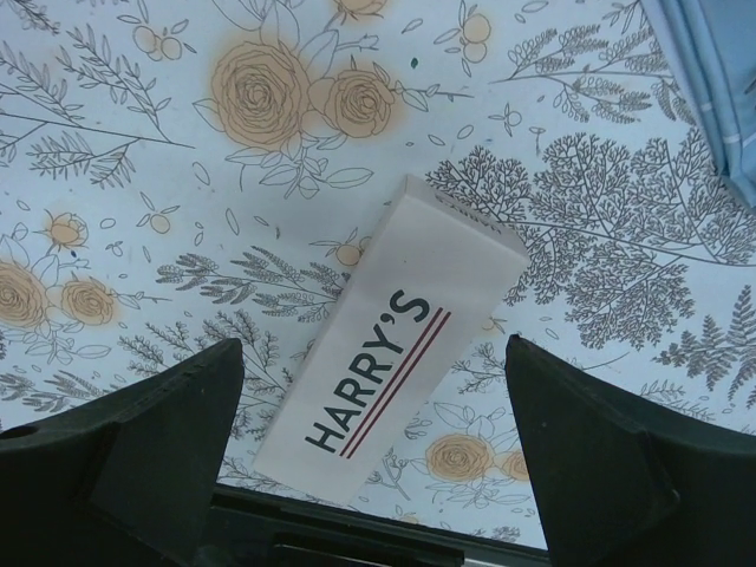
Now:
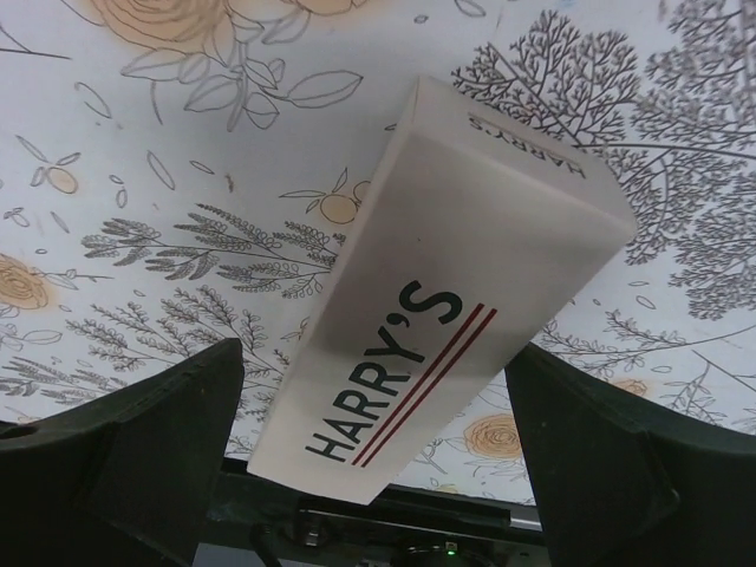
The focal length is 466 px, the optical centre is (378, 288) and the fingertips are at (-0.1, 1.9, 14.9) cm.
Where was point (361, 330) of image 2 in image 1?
[361, 327]
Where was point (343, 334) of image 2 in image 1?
[349, 330]
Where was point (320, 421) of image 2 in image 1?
[321, 409]
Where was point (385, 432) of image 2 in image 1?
[370, 420]
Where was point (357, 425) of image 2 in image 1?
[349, 413]
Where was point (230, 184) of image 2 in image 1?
[278, 233]
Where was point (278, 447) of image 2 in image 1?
[283, 438]
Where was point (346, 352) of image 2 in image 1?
[349, 345]
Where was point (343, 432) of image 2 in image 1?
[337, 421]
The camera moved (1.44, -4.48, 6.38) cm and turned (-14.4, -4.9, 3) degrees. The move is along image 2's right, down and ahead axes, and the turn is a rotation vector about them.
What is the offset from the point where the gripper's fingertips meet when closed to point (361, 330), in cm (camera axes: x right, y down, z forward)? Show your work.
Same point in image 1: (361, 327)
Lens distortion: small
With the camera's turn undone = (361, 327) rotated by (14.4, 4.9, -3) degrees = (400, 209)
Shift in y = 209 - 330 = -121 px
Pixels from centre = 209 - 288 = -79 px
Depth = (focal length × move down - pixels from centre × move ahead) / shift = (466 × (-4.48) - (-79) × 6.38) / (-121) = (-2087.68 - (-504.02)) / (-121) = -1583.66 / (-121) = 13.1 cm
Right of the camera = (x - centre x) × depth / focal length = (361 - 378) × 13.1 / 466 = -0.5 cm
Down from the camera = (y - centre y) × depth / focal length = (330 - 288) × 13.1 / 466 = 1.2 cm
Offset = (right, down, depth) - fingertips = (-0.5, 1.2, 13.1) - (-0.1, 1.9, 14.9) = (-0.4, -0.7, -1.8) cm
Would closing now pinch that exact spot? no
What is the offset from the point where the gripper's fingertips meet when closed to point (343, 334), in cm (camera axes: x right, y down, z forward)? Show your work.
Same point in image 1: (349, 330)
Lens distortion: small
With the camera's turn undone = (349, 330) rotated by (14.4, 4.9, -3) degrees = (388, 213)
Shift in y = 213 - 334 = -121 px
Pixels from centre = 213 - 288 = -75 px
Depth = (focal length × move down - pixels from centre × move ahead) / shift = (466 × (-4.48) - (-75) × 6.38) / (-121) = (-2087.68 - (-478.5)) / (-121) = -1609.18 / (-121) = 13.3 cm
Right of the camera = (x - centre x) × depth / focal length = (343 - 378) × 13.3 / 466 = -1.0 cm
Down from the camera = (y - centre y) × depth / focal length = (334 - 288) × 13.3 / 466 = 1.3 cm
Offset = (right, down, depth) - fingertips = (-1.0, 1.3, 13.3) - (-0.1, 1.9, 14.9) = (-0.9, -0.6, -1.6) cm
Would closing now pinch that exact spot? maybe
